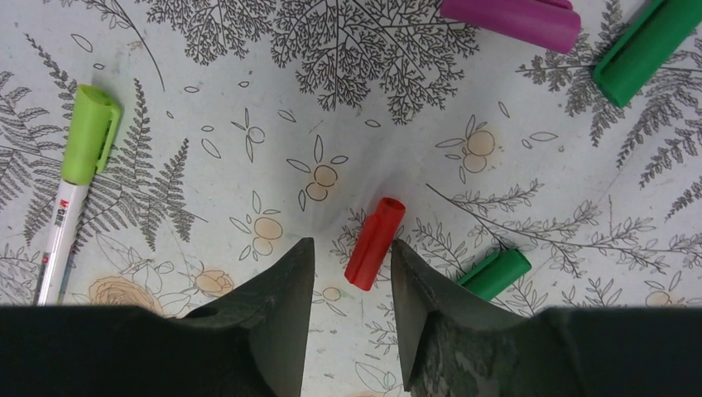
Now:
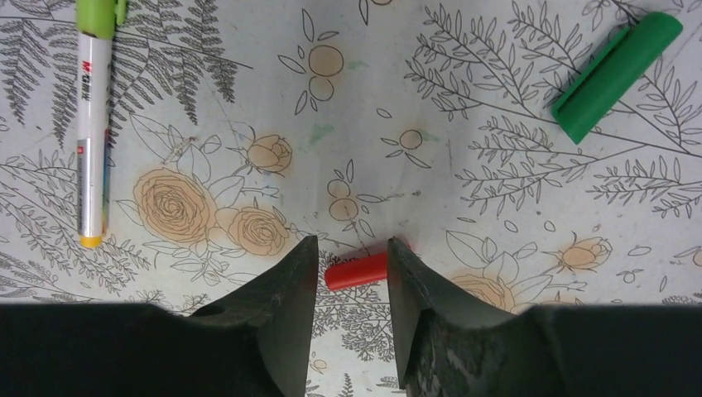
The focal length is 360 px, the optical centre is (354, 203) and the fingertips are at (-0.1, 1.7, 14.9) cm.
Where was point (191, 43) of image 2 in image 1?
[158, 194]
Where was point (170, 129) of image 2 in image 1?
[130, 250]
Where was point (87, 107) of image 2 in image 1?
[58, 229]
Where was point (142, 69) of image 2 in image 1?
[113, 204]
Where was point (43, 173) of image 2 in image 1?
[6, 261]
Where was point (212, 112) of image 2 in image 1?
[169, 245]
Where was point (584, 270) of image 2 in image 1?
out of view
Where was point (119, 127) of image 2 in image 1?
[85, 240]
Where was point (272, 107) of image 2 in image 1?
[221, 251]
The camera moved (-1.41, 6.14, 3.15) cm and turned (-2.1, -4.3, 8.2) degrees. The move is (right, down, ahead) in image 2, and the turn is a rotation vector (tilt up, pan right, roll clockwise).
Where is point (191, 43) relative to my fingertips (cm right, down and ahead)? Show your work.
Same point in image 1: (158, 194)
Lens distortion: small
With the camera's turn undone = (158, 194) rotated by (2.1, 4.3, -8.2) degrees = (191, 207)
Parallax in y = 207 − 43 = 164 px
Pixels from centre = 207 − 203 = 4 px
Depth = (focal length × move down − pixels from centre × move ahead) ÷ parallax = (360 × 6.14 − 4 × 3.15) ÷ 164 = (2210.4 − 12.6) ÷ 164 = 2197.8 ÷ 164 = 13.4 cm
Right of the camera = (x − centre x) × depth ÷ focal length = (191 − 354) × 13.4 ÷ 360 = -6.1 cm
Down from the camera = (y − centre y) × depth ÷ focal length = (43 − 203) × 13.4 ÷ 360 = -6.0 cm
Offset = (right, down, depth) − fingertips = (-6.1, -6.0, 13.4) − (-0.1, 1.7, 14.9) = (-6.0, -7.7, -1.5) cm
Would closing now pinch that exact spot? no
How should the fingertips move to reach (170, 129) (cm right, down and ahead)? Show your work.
Same point in image 1: (130, 250)
Lens distortion: small
With the camera's turn undone = (130, 250) rotated by (2.1, 4.3, -8.2) degrees = (174, 263)
Parallax in y = 263 − 129 = 134 px
Pixels from centre = 263 − 203 = 60 px
Depth = (focal length × move down − pixels from centre × move ahead) ÷ parallax = (360 × 6.14 − 60 × 3.15) ÷ 134 = (2210.4 − 189) ÷ 134 = 2021.4 ÷ 134 = 15.1 cm
Right of the camera = (x − centre x) × depth ÷ focal length = (170 − 354) × 15.1 ÷ 360 = -7.7 cm
Down from the camera = (y − centre y) × depth ÷ focal length = (129 − 203) × 15.1 ÷ 360 = -3.1 cm
Offset = (right, down, depth) − fingertips = (-7.7, -3.1, 15.1) − (-0.1, 1.7, 14.9) = (-7.6, -4.8, 0.2) cm
Would closing now pinch that exact spot? no
